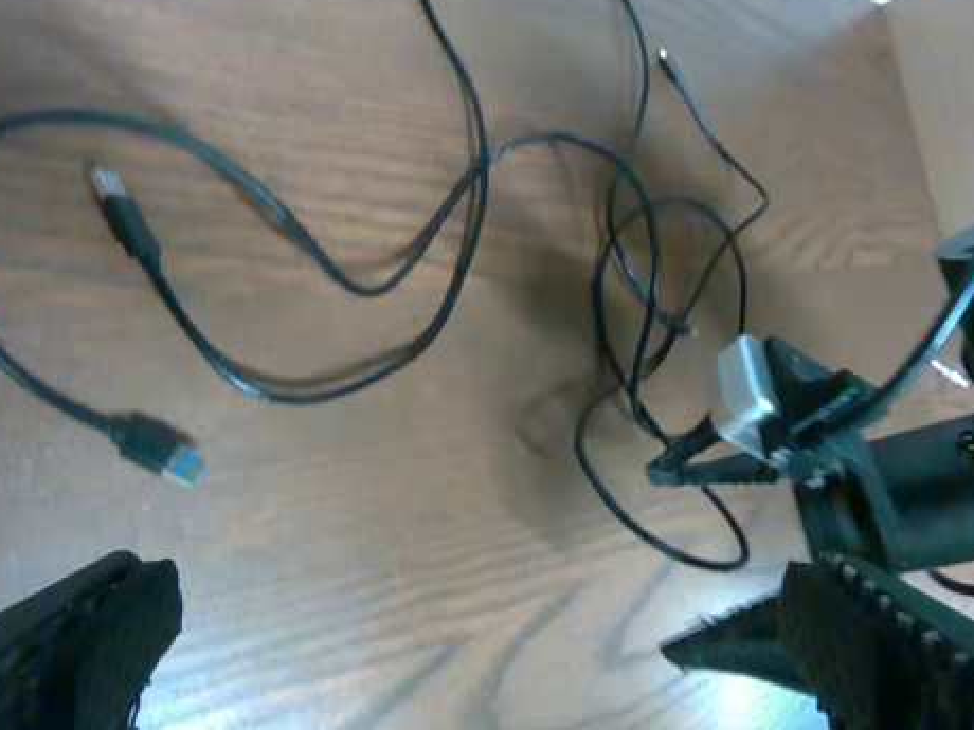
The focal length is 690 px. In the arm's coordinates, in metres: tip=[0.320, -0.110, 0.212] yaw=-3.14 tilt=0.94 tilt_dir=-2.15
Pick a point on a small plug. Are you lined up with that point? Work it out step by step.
Small plug: at (153, 443)
Where the gripper would land, going straight down: (135, 561)
Offset right in the picture ≈ -0.002 m
Offset up in the picture ≈ 0.045 m
Picture right, in the arm's axes = (cos(yaw), sin(yaw)) = (cos(-3.14), sin(-3.14)) = (-1.000, -0.002)
Picture up, in the arm's axes = (-sin(yaw), cos(yaw)) = (0.002, -1.000)
Move = offset right · picture right + offset up · picture up = -0.002 · (-1.000, -0.002) + 0.045 · (0.002, -1.000) = (0.002, -0.045) m
New position = tip + move = (0.320, -0.110) + (0.002, -0.045) = (0.322, -0.155) m
Length of the move = √(0.002² + (-0.045)²) = 0.045 m
Lined up (within 0.02 m)? 0.045 ≥ 0.02, so no
